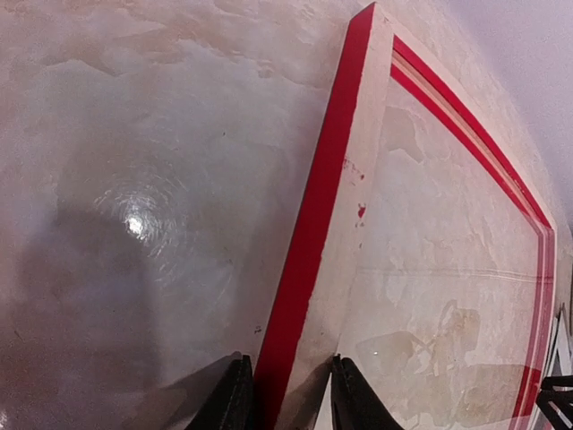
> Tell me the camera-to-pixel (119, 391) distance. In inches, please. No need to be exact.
3
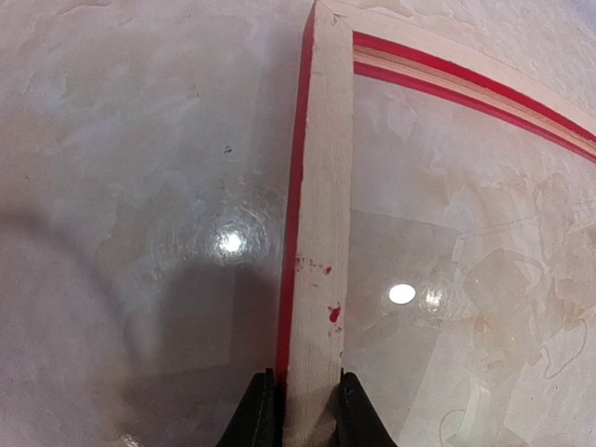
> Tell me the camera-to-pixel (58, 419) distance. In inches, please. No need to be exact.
3
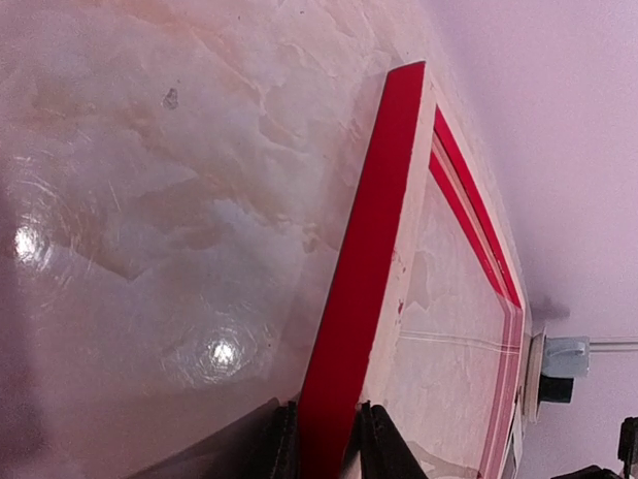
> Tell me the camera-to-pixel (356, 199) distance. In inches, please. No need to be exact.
5
